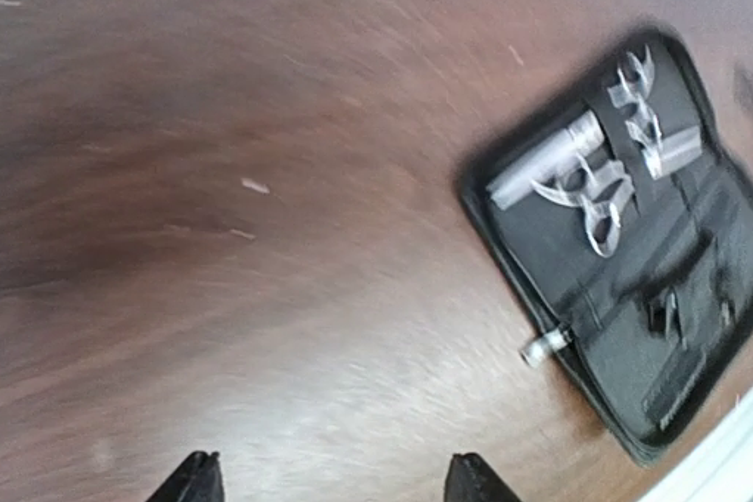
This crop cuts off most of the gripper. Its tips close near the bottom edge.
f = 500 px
Input: is the black case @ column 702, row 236 more right than the gripper fingers
Write 1 for yes and 0 for no.
Output: 1
